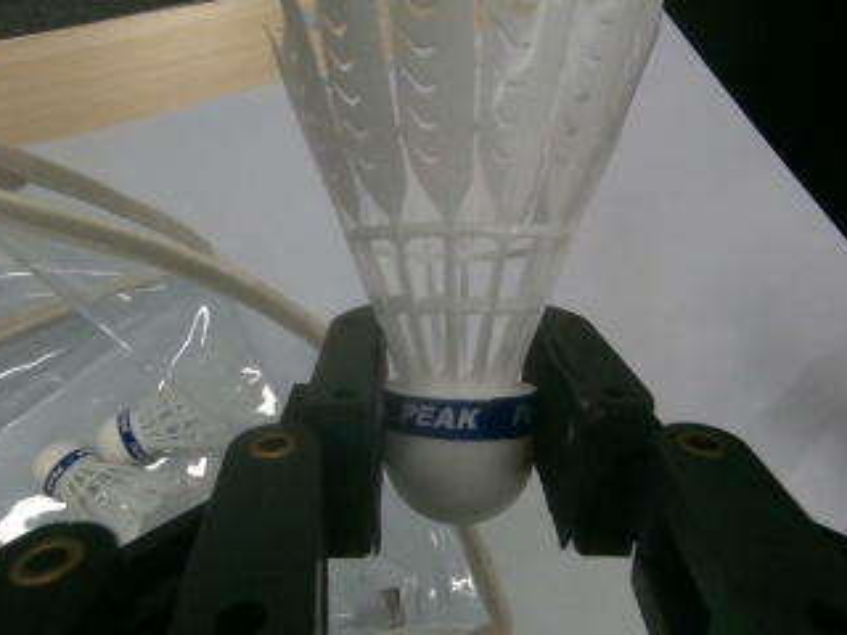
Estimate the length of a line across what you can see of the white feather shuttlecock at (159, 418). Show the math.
Real size ≈ 2.9 cm
Opposite edges: (156, 394), (165, 451)
Size in the image = √((165 - 156)² + (451 - 394)²) = 58 px
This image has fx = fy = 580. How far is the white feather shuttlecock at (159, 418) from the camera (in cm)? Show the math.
Distance = focal length · real size / size in the image = 580 · 2.9 / 58 = 29.0 cm
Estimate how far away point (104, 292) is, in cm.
32.7
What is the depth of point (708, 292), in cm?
45.7
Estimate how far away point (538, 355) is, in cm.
9.2
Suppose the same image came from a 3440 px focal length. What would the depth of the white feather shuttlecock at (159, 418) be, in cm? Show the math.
Distance = focal length · real size / size in the image = 3440 · 2.9 / 58 = 172.0 cm
